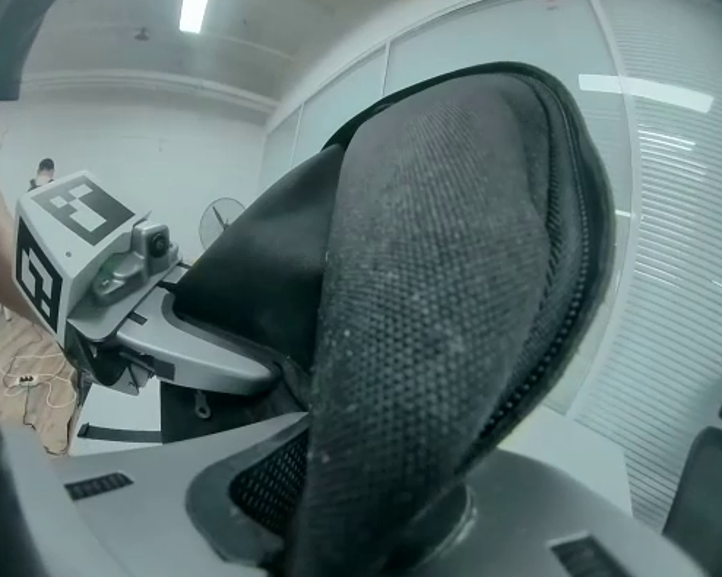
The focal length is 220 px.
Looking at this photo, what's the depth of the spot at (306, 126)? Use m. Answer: 1.62 m
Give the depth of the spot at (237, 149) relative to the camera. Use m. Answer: 2.32 m
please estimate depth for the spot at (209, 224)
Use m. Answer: 2.22 m
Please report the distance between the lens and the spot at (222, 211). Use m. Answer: 2.23 m
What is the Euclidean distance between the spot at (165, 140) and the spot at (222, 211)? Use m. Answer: 1.24 m
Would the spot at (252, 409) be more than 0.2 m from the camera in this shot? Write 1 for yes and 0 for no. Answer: 0
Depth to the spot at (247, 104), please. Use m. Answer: 2.16 m
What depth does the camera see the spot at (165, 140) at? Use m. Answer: 1.82 m
